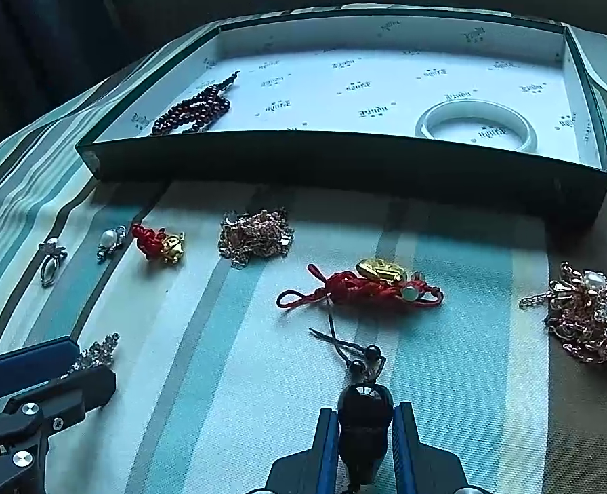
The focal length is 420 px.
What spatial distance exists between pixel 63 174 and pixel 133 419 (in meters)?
0.265

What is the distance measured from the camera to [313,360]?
0.151 meters

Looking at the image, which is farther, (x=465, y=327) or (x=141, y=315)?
(x=141, y=315)

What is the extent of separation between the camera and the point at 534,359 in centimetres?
12.8

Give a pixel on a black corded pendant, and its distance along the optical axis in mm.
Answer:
(362,440), 109 mm

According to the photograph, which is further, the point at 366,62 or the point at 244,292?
the point at 366,62

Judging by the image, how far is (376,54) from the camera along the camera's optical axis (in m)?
0.323

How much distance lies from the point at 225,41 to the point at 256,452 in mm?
388

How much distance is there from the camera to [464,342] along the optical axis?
0.460 feet

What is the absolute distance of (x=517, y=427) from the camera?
11.4 cm

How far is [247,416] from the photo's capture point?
141 millimetres

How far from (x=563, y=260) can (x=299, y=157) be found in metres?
0.132

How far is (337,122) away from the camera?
0.839ft

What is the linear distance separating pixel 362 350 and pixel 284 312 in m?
0.037

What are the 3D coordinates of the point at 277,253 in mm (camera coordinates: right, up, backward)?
(-12, -3, -191)

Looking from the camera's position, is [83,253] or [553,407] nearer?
[553,407]

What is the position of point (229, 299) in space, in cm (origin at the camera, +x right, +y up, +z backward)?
(-3.3, -2.2, -18.0)

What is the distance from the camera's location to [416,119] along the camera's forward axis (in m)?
0.241
